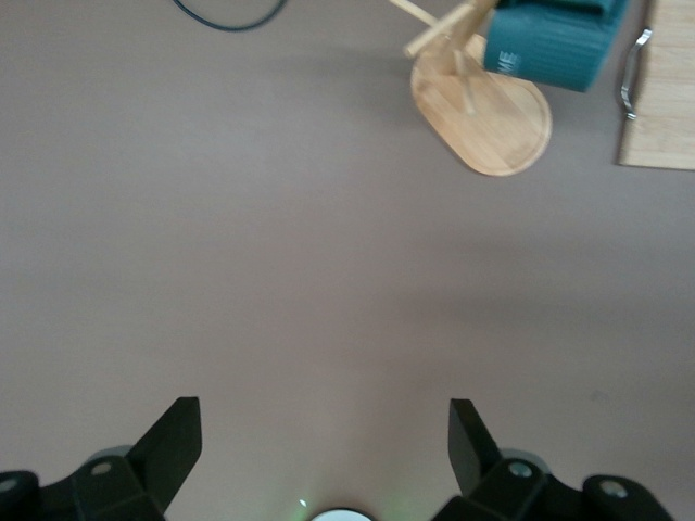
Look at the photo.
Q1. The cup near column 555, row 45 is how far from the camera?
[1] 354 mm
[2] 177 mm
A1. 1

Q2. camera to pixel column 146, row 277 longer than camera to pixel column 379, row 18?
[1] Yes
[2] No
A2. 1

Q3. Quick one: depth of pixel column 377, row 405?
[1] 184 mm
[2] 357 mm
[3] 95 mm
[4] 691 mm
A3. 4

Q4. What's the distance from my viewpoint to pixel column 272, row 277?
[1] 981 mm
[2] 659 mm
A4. 2

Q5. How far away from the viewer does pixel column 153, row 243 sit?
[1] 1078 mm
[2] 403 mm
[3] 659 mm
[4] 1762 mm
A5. 3

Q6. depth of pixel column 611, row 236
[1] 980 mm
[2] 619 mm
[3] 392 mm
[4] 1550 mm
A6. 2

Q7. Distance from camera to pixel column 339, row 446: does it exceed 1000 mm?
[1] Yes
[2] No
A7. 2

